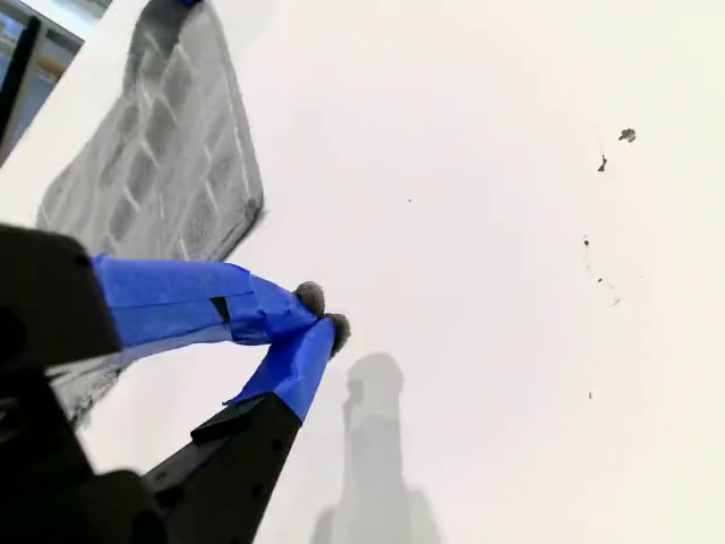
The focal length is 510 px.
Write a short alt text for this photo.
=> Robot gripper above a white surface beside grey cloth
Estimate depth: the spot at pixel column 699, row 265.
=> Its depth is about 4.2 in.
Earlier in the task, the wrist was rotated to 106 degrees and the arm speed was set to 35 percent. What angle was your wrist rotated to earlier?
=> 106 degrees
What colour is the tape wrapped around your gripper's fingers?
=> The tape on the fingers is blue.
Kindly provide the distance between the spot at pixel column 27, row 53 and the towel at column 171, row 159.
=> I get 52.5 in.
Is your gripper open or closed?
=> The gripper is closed, with its fingertips together.
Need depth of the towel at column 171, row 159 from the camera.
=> It's about 13.1 in away.
